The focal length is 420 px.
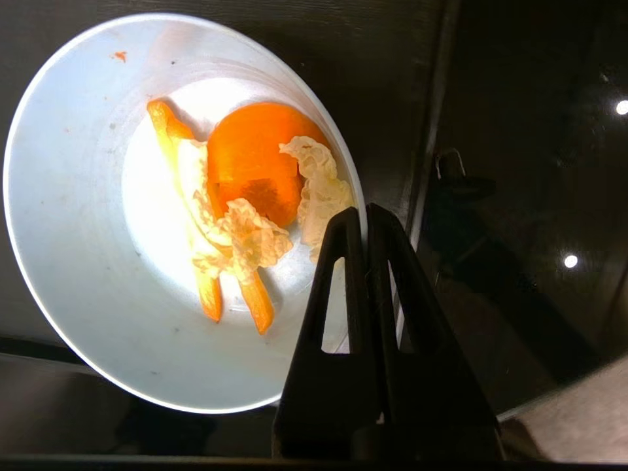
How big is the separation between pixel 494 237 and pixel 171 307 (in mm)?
147

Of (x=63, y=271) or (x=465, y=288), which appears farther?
(x=465, y=288)

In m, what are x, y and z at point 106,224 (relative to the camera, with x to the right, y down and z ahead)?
(-0.084, -0.005, 0.173)

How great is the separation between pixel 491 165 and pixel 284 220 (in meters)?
0.10

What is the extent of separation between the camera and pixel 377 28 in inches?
6.87

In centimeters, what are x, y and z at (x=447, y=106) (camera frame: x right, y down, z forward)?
(5.8, -5.6, 18.0)

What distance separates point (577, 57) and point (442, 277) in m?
0.11

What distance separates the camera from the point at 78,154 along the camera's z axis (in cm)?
15.7

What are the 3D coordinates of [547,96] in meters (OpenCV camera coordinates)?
(0.099, -0.059, 0.175)

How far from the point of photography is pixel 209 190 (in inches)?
6.18

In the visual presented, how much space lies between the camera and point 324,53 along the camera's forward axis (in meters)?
0.18

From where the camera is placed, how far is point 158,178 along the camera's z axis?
0.18 metres

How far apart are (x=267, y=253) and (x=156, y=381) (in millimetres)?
60

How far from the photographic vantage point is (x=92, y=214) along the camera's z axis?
16.8 cm

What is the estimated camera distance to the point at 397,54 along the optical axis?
176mm

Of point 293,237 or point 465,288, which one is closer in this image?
point 293,237

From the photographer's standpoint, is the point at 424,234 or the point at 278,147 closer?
the point at 278,147

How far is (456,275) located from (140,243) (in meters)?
0.14

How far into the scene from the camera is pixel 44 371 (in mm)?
254

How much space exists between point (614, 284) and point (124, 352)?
20.4cm

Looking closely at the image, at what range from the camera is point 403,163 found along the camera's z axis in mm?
189
